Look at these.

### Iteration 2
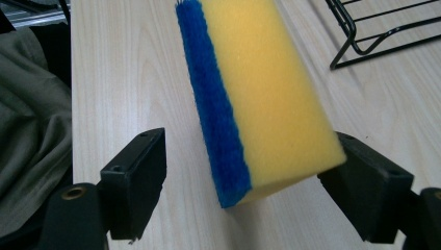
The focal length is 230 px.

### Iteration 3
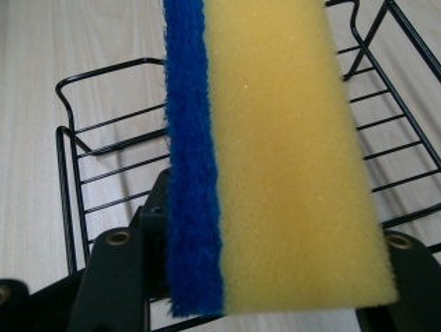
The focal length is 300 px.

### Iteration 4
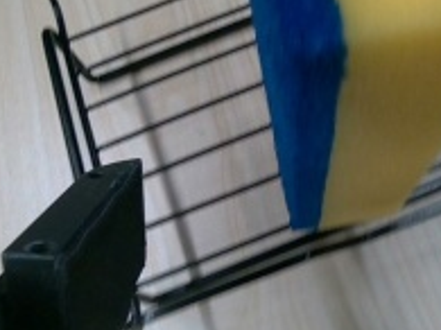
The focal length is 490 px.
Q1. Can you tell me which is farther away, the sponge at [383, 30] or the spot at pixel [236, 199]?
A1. the spot at pixel [236, 199]

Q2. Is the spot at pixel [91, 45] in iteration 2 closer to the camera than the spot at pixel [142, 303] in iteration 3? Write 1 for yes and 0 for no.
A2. 0

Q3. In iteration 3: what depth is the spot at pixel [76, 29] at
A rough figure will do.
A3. 10 inches

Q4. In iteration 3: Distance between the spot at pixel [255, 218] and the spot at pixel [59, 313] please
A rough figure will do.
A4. 2 inches

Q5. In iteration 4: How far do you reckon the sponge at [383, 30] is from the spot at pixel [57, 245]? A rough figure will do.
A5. 2 inches

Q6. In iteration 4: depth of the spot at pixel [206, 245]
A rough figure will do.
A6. 8 inches

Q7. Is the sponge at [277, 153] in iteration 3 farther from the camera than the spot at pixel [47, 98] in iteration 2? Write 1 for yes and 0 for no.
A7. 0

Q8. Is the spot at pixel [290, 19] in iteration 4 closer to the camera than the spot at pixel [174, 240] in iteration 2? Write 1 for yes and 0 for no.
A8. 1

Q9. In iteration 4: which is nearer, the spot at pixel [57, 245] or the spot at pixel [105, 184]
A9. the spot at pixel [57, 245]

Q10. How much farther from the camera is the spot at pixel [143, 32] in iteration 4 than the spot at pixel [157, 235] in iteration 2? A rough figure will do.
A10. 3 inches

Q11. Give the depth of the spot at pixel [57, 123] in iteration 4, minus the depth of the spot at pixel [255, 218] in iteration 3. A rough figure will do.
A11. 7 inches

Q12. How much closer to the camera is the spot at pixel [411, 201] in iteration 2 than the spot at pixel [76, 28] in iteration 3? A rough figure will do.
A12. 8 inches

